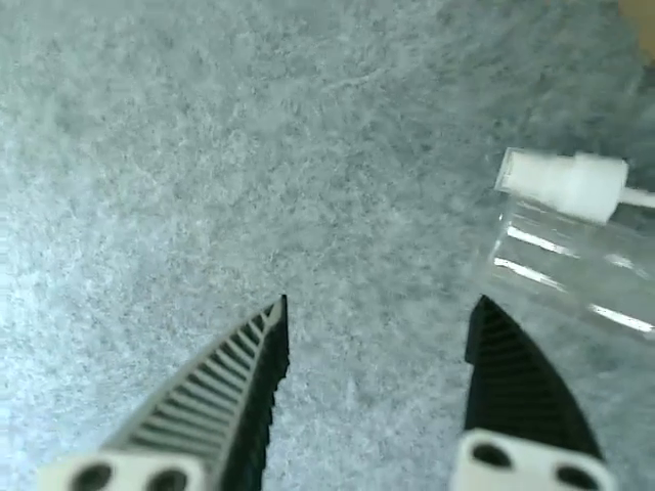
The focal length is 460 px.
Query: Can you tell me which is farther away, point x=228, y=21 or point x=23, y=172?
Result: point x=23, y=172
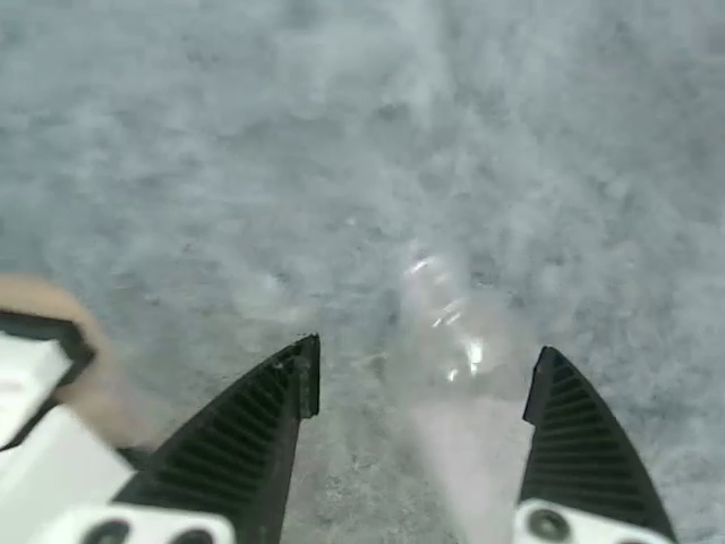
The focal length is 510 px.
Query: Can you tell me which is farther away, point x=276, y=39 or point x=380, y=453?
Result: point x=380, y=453
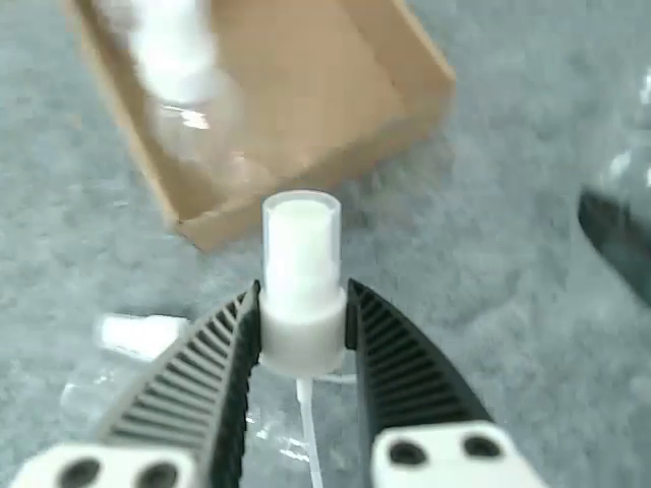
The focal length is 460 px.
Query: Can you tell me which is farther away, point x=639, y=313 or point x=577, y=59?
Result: point x=577, y=59
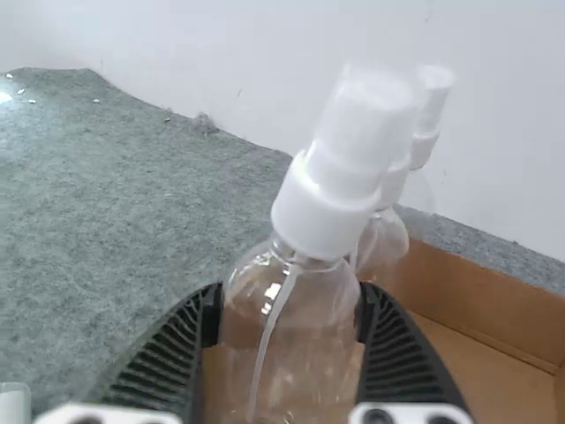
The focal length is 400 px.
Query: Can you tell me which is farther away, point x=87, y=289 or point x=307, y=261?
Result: point x=87, y=289
